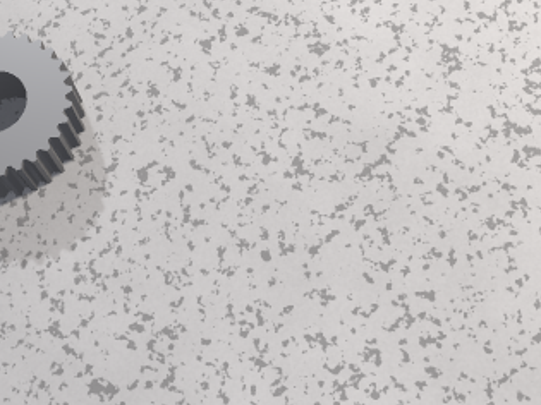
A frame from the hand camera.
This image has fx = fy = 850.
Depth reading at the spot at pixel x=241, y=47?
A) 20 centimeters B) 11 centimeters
A)

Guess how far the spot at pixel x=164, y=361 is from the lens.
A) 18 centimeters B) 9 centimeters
A)

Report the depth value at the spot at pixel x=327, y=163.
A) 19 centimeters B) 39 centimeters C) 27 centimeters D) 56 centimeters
A)

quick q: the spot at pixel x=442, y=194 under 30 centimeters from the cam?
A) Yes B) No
A)

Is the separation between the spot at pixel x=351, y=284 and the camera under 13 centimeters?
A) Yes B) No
B)

